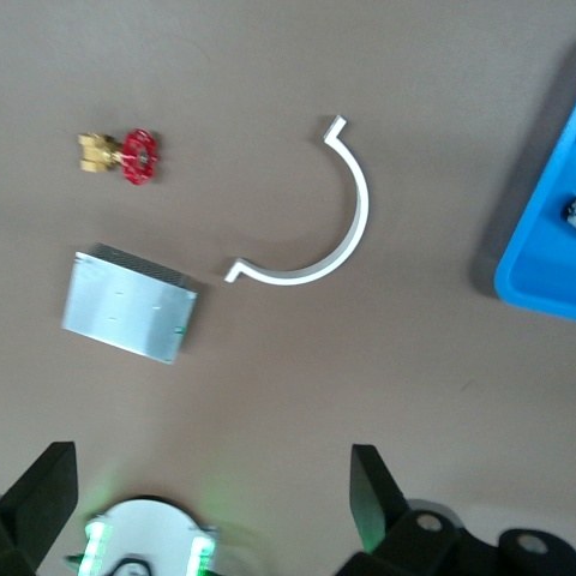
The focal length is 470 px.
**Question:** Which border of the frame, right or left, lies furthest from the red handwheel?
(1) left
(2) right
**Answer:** 2

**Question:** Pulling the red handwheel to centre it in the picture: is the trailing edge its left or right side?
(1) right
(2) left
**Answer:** 2

